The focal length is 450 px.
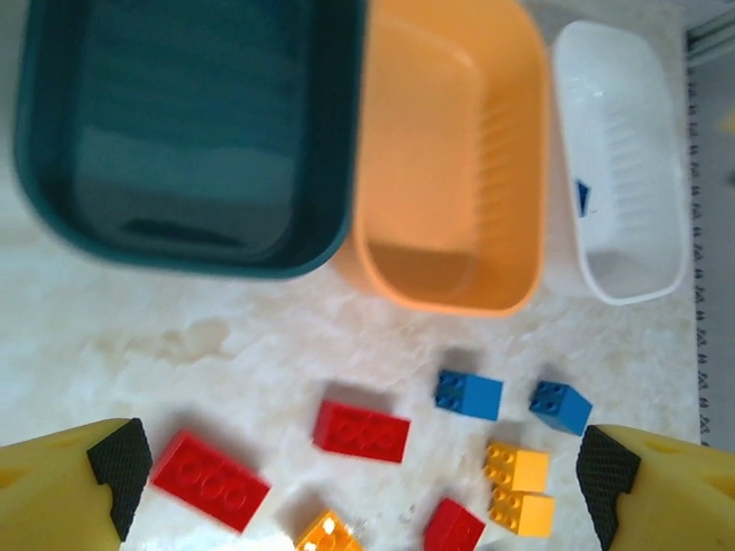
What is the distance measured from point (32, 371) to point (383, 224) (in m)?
0.239

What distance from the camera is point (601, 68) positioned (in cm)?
44.8

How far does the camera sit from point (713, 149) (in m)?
0.623

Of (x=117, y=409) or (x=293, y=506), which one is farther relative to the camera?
(x=293, y=506)

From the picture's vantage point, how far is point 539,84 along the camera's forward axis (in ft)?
1.163

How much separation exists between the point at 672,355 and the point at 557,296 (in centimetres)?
21.0

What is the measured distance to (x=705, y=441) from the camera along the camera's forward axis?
2.002 feet

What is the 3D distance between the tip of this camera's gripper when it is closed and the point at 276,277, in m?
0.157

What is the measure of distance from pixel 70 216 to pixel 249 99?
0.134m

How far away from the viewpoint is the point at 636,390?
1.609 ft

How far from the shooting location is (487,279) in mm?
367

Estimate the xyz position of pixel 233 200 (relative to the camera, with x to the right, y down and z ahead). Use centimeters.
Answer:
(-8.2, -5.2, 29.4)

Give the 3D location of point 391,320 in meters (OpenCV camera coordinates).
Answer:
(0.024, 0.032, 0.348)

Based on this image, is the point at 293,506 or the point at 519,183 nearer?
the point at 293,506

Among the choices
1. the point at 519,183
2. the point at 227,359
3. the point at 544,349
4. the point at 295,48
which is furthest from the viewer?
the point at 544,349

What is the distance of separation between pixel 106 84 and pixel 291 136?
115mm

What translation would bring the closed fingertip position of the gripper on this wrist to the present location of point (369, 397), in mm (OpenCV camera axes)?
(6, 54, 242)

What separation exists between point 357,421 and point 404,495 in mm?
85

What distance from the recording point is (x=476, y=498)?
1.236ft

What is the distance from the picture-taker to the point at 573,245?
363 mm

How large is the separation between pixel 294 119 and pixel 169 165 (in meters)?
0.092

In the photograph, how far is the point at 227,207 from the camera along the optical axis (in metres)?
0.292

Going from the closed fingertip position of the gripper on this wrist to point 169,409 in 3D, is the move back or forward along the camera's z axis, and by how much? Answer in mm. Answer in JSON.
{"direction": "forward", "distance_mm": 178}

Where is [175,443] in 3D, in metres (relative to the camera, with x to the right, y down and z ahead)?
(-0.104, 0.093, 0.253)

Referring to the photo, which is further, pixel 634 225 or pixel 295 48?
pixel 634 225

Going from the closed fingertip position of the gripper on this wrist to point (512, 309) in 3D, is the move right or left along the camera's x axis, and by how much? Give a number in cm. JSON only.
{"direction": "right", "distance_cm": 10.7}

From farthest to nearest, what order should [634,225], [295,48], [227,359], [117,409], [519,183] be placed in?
[634,225]
[519,183]
[295,48]
[227,359]
[117,409]
